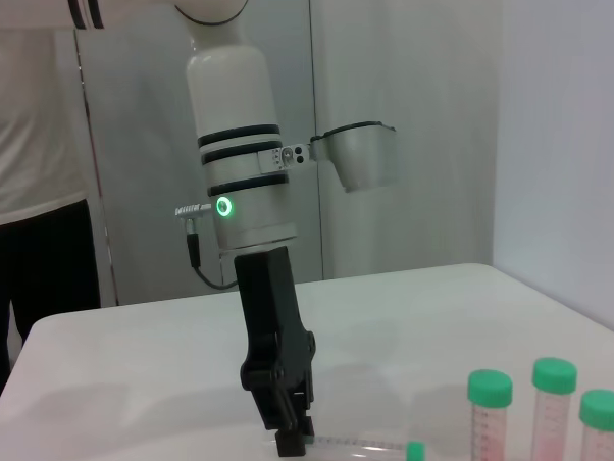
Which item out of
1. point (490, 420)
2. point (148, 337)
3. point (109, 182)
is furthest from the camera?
point (109, 182)

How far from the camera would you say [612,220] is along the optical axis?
57.3 cm

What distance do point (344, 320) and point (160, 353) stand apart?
7.24 inches

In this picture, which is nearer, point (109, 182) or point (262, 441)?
point (262, 441)

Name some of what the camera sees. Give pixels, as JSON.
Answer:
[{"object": "tube", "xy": [367, 452]}]

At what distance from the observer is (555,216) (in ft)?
2.135

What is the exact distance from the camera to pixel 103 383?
1.736 feet

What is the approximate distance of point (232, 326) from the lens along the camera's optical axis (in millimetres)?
628

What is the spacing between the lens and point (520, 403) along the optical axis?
0.467 m

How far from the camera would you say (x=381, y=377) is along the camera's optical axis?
51.7 cm

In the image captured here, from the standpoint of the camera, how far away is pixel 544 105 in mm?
647

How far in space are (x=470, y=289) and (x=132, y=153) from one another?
2.567 ft

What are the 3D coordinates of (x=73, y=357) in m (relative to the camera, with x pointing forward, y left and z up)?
(0.582, 0.218, -0.119)

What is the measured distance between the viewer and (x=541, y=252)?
681 mm

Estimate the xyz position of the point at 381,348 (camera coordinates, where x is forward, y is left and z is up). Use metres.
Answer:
(0.569, -0.069, -0.109)

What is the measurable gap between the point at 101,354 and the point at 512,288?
44.4cm

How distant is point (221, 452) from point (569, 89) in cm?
46.5

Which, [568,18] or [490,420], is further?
[568,18]
